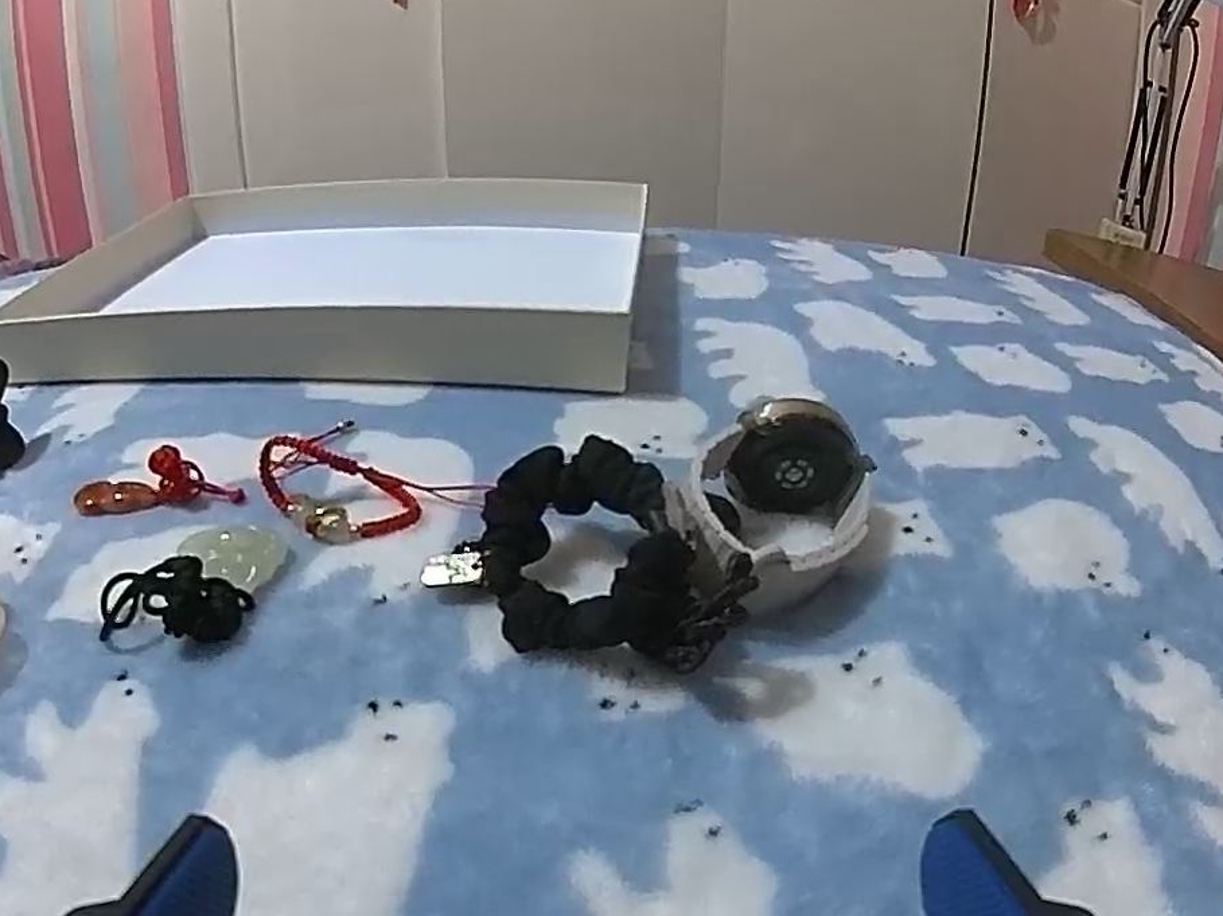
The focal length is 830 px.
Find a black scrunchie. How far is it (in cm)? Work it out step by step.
Location: (651, 609)
Edges: (512, 648), (664, 513)
Size in the image = sqrt((664 - 512)^2 + (648 - 513)^2) = 203 px
True size: about 5.2 cm
Depth = focal length * true size / size in the image = 830 * 5.2 / 203 = 21.3 cm
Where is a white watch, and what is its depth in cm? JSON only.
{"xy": [793, 459], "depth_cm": 25.3}
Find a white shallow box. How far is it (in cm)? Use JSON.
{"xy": [450, 276], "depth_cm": 44.4}
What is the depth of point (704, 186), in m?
1.144
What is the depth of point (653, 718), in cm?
19.5
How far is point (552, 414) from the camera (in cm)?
31.5
